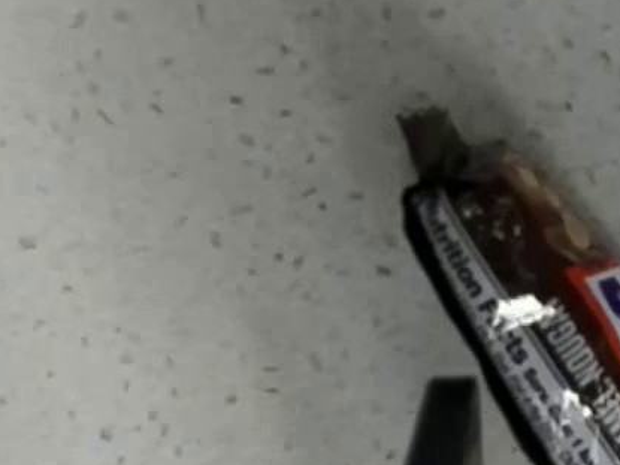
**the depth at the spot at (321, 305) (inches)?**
That's 9.0 inches.

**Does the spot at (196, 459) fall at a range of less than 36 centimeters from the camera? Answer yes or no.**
Yes

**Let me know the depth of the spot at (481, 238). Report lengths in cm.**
Somewhere near 17.8 centimeters.

